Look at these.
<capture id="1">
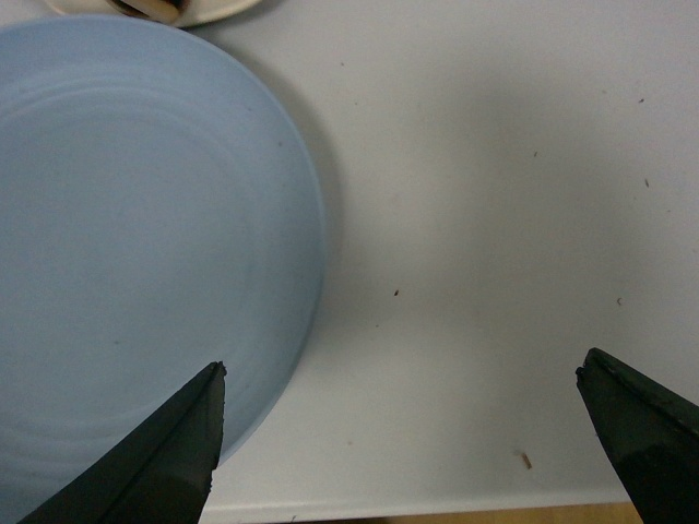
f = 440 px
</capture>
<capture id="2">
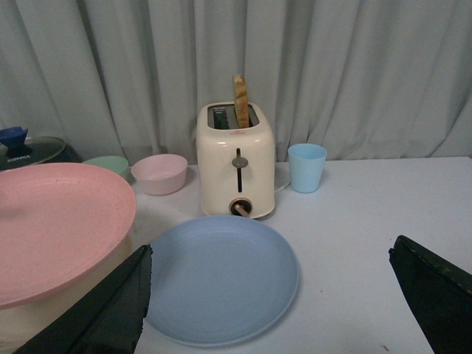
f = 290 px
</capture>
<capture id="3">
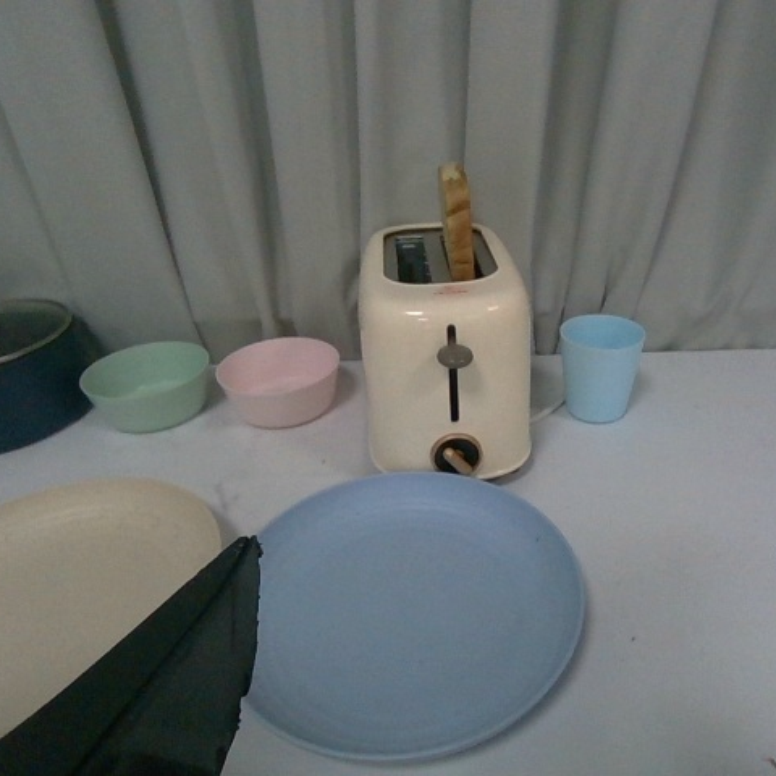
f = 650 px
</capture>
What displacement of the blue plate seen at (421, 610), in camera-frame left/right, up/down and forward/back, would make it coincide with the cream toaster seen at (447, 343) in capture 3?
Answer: Right 1.7 cm, up 17.6 cm and forward 3.4 cm
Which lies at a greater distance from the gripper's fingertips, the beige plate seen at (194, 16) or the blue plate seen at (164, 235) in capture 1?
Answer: The beige plate
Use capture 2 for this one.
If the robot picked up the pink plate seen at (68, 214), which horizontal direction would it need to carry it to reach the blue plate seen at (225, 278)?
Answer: Right
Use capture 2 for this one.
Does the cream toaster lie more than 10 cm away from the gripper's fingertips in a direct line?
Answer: Yes
